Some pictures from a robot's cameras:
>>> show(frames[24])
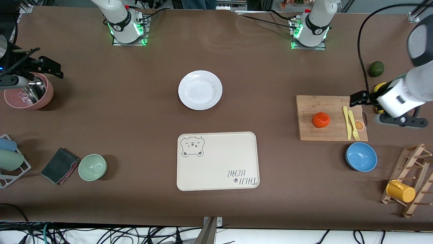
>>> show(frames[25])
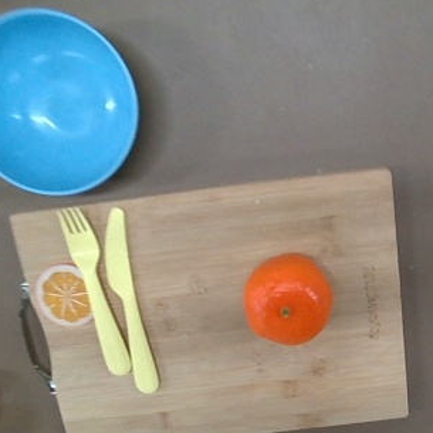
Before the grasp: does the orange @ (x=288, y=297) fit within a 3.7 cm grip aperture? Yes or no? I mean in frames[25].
no

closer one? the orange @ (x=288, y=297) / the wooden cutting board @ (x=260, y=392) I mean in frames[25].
orange

